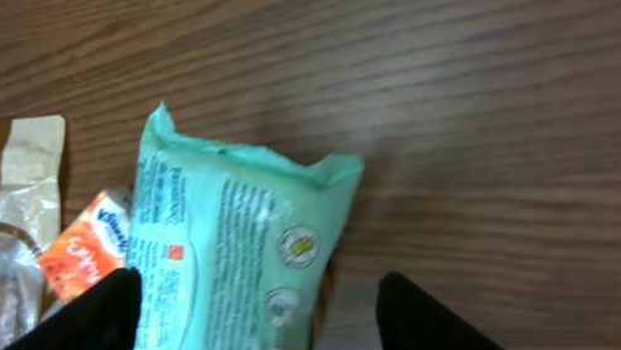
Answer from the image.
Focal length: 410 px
Measured only along the gripper's pointing direction, how far away from the fingertips is the teal bag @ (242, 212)?
(a) 49 millimeters
(b) 31 millimeters
b
If I wanted my jaws lined up with the teal bag, how far would I slide sideways? Measure in mm.
Left 6 millimeters
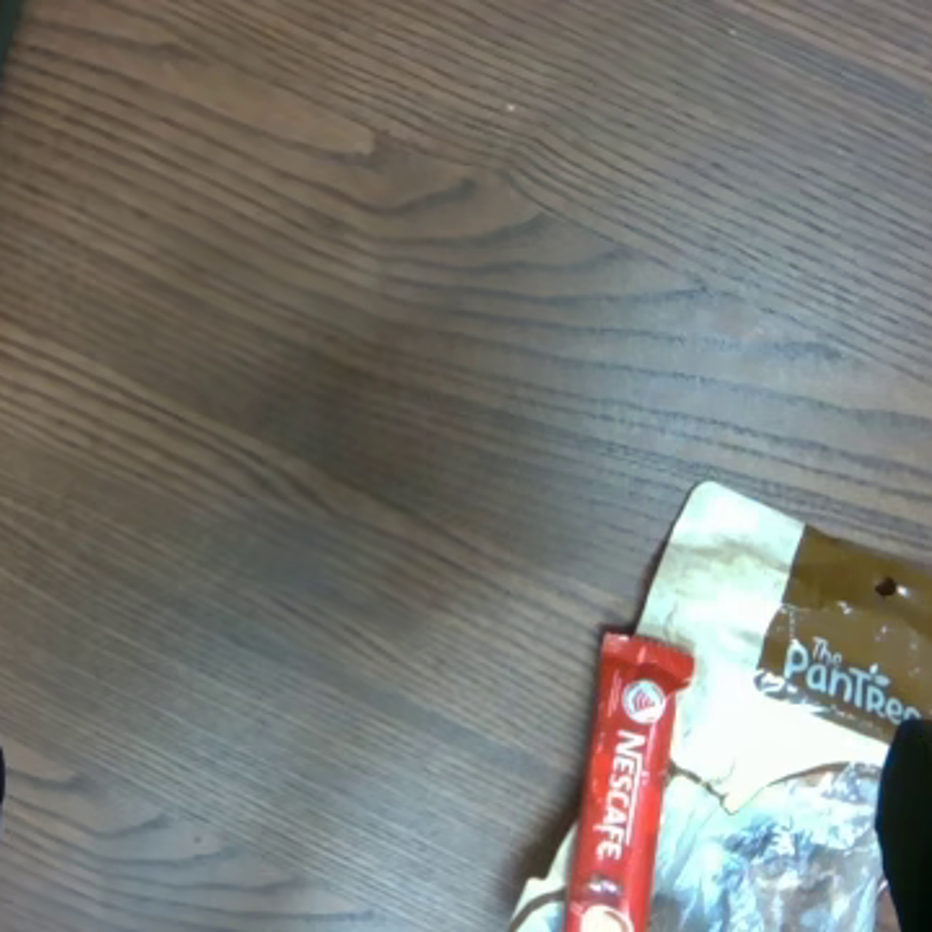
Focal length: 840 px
Measured only along the gripper's pointing direction, how far away from the fingertips is the red Nescafe stick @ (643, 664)?
(a) 175 millimeters
(b) 96 millimeters
a
If I wanted my jaws lined up with the red Nescafe stick, how far would I slide sideways?
(a) left 78 millimeters
(b) right 78 millimeters
b
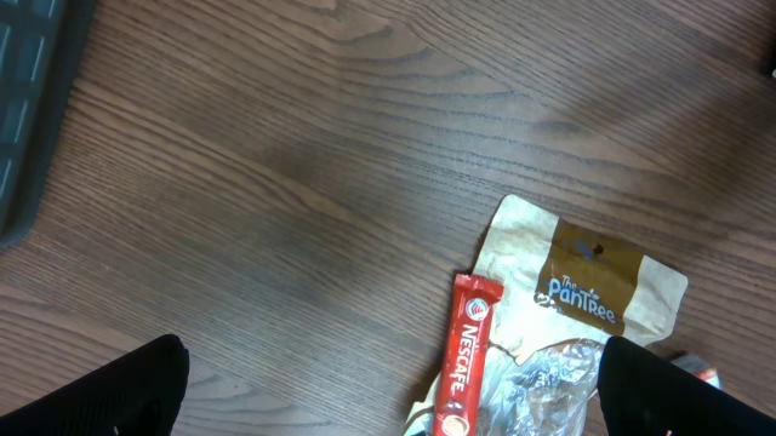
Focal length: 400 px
Measured only along the gripper's pointing direction, how far away from the fingertips is the red Nescafe stick?
(a) 80 millimeters
(b) 154 millimeters
(c) 295 millimeters
b
If I wanted my jaws lined up with the red Nescafe stick, how far would I slide sideways?
(a) left 62 millimeters
(b) right 62 millimeters
b
